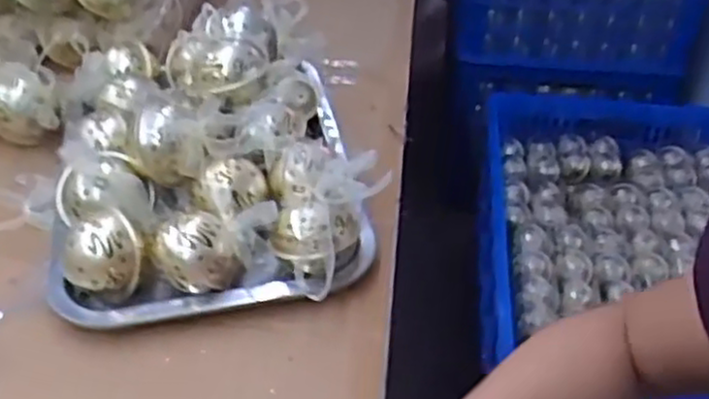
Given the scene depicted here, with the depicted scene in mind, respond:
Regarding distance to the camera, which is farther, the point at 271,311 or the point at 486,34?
the point at 486,34

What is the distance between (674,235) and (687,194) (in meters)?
0.124

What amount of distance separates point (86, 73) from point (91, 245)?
219mm

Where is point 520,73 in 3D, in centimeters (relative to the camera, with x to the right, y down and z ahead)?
(35.5, -27.0, 155.8)

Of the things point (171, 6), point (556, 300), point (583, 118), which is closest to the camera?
point (171, 6)

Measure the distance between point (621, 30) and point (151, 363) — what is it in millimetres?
1317

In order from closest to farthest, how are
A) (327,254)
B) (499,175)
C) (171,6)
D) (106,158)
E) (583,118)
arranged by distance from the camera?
(327,254)
(106,158)
(171,6)
(499,175)
(583,118)

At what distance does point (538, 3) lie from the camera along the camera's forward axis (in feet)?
4.786

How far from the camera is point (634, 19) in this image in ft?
4.839

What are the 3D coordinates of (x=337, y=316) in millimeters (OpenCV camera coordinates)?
(-11, 76, 476)

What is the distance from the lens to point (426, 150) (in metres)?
1.784

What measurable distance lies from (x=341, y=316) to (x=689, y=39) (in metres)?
1.301

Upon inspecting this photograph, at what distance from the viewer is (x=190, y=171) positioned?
0.503m

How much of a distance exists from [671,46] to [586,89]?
191 millimetres

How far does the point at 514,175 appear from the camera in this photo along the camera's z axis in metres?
1.321

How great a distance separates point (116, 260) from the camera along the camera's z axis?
455mm

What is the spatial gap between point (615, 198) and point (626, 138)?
0.210 metres

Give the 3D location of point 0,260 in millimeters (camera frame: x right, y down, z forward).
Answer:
(-243, 42, 516)

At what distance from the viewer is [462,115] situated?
5.594 feet

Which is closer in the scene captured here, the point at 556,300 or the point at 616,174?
the point at 556,300

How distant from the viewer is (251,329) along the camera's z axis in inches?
18.26

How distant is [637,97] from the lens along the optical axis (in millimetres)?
1563
